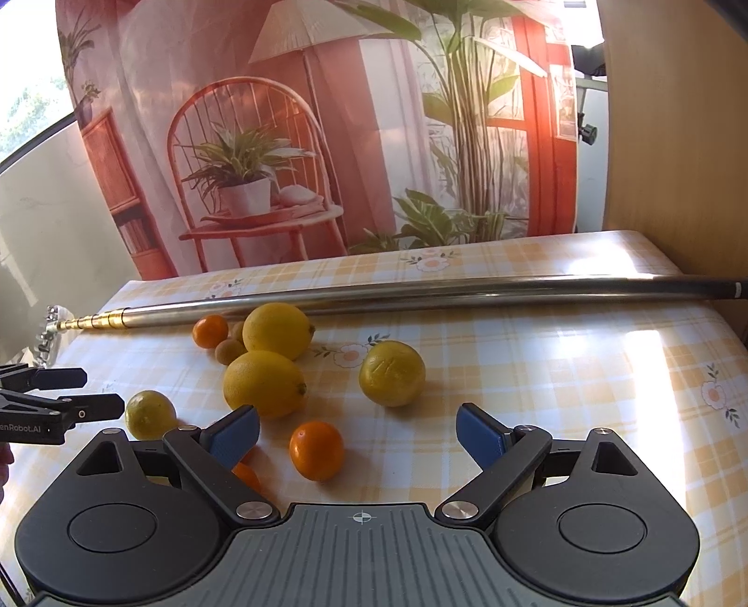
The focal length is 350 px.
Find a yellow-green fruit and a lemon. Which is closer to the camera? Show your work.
Yellow-green fruit: at (274, 327), depth ≈ 29.0 cm
Lemon: at (393, 371), depth ≈ 23.2 cm
Compare the depths: 23.2 < 29.0
Closer: lemon
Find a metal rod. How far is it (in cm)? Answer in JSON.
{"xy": [643, 287], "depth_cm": 25.9}
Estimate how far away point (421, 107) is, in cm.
54.6
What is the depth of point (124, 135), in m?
0.663
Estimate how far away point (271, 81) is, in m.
0.554
